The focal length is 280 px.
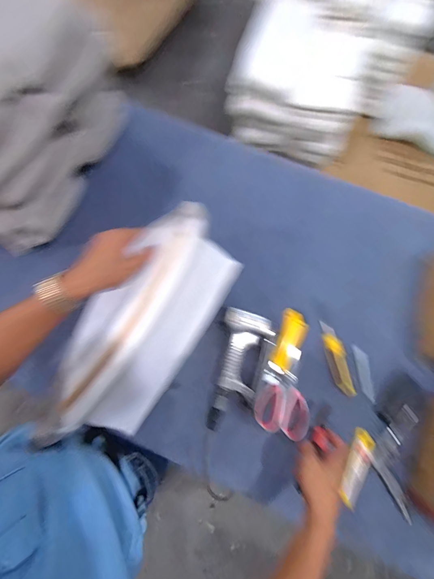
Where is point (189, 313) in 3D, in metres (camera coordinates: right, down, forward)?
(-0.048, 0.041, 0.479)

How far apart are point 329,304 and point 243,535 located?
1.069 metres

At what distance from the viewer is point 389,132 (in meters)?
1.451

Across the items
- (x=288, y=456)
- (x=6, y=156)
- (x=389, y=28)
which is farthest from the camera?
(x=389, y=28)

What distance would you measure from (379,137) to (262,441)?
1610 mm

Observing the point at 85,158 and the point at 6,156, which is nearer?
the point at 6,156

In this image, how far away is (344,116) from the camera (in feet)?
3.560

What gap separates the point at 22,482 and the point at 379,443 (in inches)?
25.07

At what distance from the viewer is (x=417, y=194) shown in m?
1.416

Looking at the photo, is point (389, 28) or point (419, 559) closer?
point (419, 559)

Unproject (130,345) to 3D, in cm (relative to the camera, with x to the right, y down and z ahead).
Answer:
(-13.8, 9.0, 44.5)

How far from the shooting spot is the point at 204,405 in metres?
0.612

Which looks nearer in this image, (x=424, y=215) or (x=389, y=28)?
(x=424, y=215)

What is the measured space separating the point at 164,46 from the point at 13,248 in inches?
67.07

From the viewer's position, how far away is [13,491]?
25.3 centimetres

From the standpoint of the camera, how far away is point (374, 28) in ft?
3.891

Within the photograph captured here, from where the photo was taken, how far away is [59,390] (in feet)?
1.302

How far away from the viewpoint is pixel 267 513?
1198 millimetres

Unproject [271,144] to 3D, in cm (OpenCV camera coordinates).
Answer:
(23.8, -63.2, 121.5)

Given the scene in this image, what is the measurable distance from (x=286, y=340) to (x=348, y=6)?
1.483 metres

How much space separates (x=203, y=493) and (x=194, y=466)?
0.812 meters

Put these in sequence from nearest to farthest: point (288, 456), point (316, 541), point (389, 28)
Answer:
point (316, 541), point (288, 456), point (389, 28)

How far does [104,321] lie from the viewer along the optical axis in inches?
16.71
